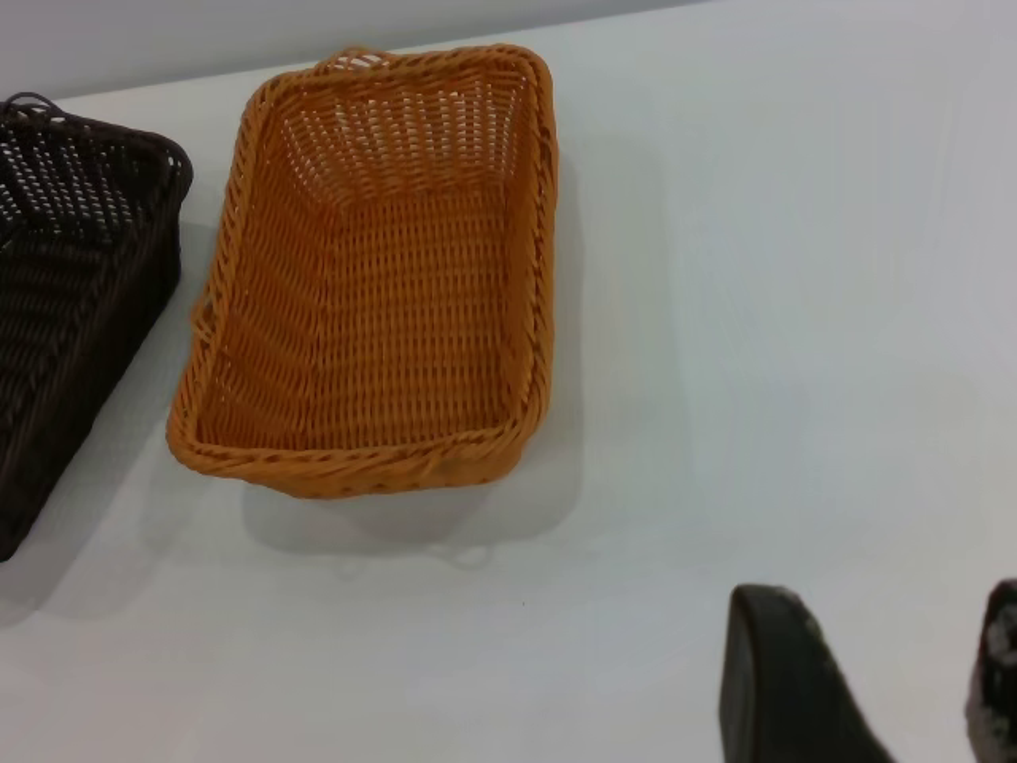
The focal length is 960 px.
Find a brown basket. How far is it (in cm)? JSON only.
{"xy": [383, 269], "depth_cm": 66.8}
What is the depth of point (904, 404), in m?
0.557
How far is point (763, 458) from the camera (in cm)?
55.3
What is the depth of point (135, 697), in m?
0.538
